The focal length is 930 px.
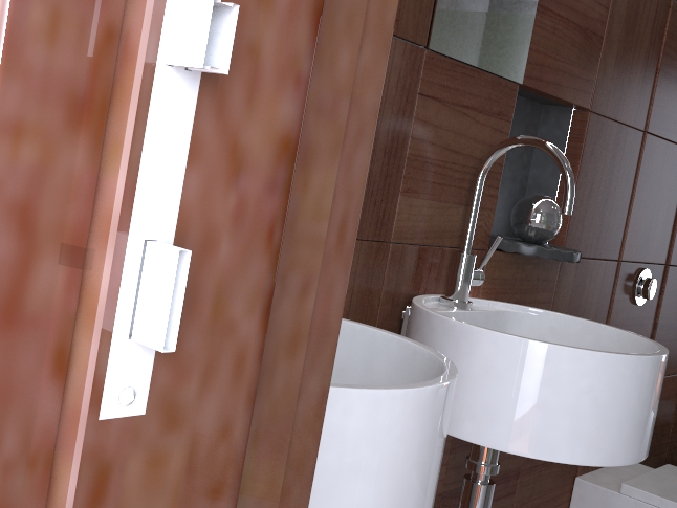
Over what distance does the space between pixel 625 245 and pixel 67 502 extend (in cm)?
215

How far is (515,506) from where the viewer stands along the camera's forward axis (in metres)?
2.06

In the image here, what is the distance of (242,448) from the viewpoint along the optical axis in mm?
283

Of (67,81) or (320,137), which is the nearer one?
(67,81)

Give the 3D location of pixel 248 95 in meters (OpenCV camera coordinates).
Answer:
(-0.02, -0.04, 0.26)

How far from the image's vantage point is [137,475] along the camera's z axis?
254 millimetres

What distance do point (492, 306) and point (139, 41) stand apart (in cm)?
151

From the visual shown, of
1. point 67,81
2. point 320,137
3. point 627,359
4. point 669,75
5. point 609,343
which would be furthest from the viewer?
point 669,75

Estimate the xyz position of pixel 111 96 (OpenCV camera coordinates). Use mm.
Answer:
(-57, -40, 235)

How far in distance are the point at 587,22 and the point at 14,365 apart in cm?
183

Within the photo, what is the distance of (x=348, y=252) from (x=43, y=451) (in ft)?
0.49

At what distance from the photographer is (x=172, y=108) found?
0.24 m

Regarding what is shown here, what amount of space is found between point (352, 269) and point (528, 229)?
52 centimetres

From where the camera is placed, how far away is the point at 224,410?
274 mm

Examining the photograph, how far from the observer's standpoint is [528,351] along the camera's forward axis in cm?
131

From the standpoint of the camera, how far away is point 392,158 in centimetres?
147

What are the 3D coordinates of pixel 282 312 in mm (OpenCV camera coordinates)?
(-20, 21, 329)

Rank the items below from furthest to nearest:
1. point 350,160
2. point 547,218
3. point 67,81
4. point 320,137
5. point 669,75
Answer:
point 669,75 > point 547,218 > point 350,160 > point 320,137 > point 67,81

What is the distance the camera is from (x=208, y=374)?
0.27 meters

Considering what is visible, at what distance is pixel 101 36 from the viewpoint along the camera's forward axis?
23cm

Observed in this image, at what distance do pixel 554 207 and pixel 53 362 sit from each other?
1.67 metres

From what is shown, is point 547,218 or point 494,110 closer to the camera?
point 494,110

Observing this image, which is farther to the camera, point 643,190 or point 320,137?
point 643,190
